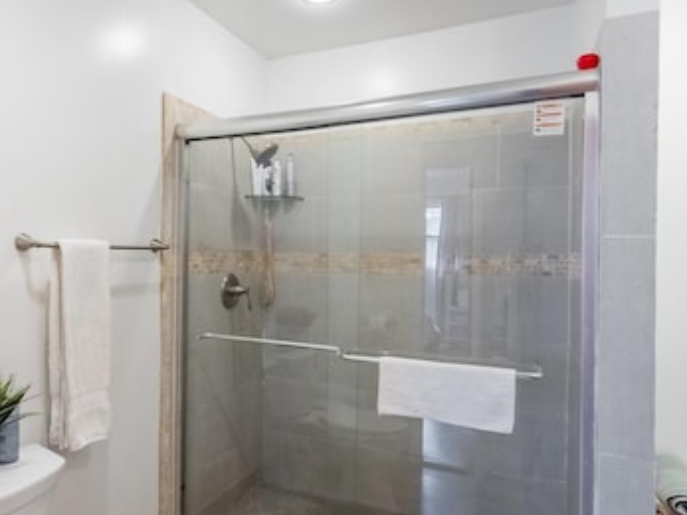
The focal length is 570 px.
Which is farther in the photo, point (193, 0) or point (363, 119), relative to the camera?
point (193, 0)

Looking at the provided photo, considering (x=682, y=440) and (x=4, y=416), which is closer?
(x=4, y=416)

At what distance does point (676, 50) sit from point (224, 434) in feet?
7.78

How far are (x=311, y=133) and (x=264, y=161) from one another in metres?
0.25

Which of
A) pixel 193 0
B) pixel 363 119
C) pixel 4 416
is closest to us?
pixel 4 416

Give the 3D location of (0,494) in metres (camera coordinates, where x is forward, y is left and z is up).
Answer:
(1.18, 0.77, -0.53)

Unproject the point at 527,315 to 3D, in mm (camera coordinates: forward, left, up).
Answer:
(2098, -623, -203)

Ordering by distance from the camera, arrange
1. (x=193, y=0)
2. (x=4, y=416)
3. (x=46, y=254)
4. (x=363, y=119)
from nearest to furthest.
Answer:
(x=4, y=416) → (x=46, y=254) → (x=363, y=119) → (x=193, y=0)

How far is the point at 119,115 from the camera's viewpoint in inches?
73.6

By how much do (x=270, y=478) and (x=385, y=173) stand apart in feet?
4.58

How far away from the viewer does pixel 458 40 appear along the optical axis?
2718 millimetres

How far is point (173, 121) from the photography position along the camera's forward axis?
2143mm

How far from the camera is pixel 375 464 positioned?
239 centimetres

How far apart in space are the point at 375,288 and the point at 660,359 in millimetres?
1165

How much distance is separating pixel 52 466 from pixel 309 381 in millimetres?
1212

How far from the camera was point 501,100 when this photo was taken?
5.86 ft

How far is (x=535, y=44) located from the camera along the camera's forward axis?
8.53 feet

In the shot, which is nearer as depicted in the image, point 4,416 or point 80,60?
point 4,416

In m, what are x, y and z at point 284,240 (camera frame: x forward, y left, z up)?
(2.40, 0.26, 0.07)

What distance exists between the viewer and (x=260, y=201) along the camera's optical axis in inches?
93.8

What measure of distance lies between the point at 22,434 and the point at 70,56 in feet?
3.73

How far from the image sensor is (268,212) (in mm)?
2397

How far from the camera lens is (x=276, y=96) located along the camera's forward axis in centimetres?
303
